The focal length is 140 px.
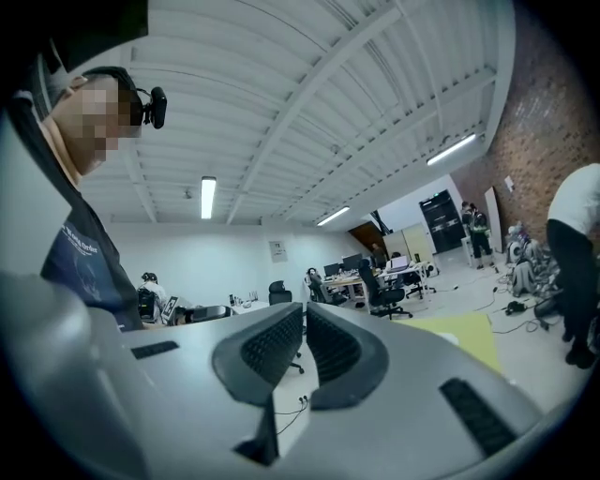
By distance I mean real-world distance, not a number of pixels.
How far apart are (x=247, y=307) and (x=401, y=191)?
4.668 metres

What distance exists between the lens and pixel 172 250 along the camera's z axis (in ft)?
8.013

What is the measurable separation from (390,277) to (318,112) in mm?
3056

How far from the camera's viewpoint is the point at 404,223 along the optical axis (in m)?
6.625

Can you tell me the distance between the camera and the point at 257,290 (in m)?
3.253

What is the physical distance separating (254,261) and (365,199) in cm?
356.7

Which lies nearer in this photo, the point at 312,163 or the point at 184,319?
the point at 184,319

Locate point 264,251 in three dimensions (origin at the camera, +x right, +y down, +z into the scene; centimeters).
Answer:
(-94.8, 38.8, 367.3)

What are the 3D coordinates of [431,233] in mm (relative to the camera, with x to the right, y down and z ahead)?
(7190, -173, 6144)

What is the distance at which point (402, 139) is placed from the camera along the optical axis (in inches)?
75.73

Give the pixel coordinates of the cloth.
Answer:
(469,337)

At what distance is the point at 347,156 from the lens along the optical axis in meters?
2.267

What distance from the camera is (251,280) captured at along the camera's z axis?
128.33 inches

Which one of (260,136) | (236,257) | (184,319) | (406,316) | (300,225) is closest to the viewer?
(184,319)

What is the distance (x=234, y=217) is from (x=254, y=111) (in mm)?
2836

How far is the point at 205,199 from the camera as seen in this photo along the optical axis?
1.883m

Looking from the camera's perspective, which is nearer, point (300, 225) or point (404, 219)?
point (300, 225)

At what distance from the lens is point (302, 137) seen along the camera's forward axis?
5.740 feet
